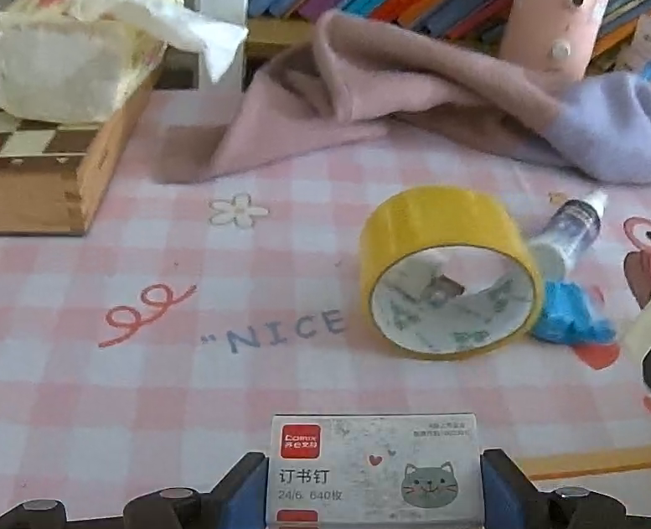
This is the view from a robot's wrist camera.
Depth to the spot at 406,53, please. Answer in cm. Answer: 46.9 cm.
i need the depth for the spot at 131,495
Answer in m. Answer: Roughly 0.246 m from the viewpoint.
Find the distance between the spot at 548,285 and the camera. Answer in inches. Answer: Roughly 13.4 in from the viewpoint.
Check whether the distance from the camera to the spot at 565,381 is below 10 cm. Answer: No
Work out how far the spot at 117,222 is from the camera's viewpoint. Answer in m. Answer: It's 0.386 m away.
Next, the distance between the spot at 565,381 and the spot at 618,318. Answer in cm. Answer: Around 7.6 cm, point to point.
